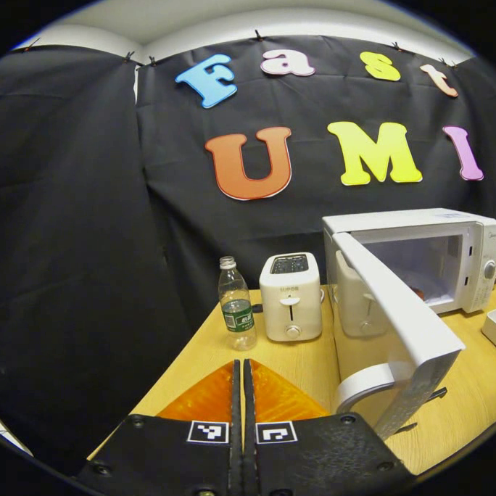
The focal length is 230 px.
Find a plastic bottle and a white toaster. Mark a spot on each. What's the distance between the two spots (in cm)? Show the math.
Plastic bottle: pixel (231, 284), depth ≈ 41.7 cm
White toaster: pixel (289, 279), depth ≈ 42.8 cm
Difference in the image plane ≈ 10.8 cm
Depth difference = 42.8 − 41.7 = 1.1 cm
Distance = √(difference in the image plane² + depth difference²) = √(10.8² + 1.1²) = 10.9 cm
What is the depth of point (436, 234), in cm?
33.2
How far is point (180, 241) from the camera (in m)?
0.810
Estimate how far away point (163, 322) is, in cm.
78.8
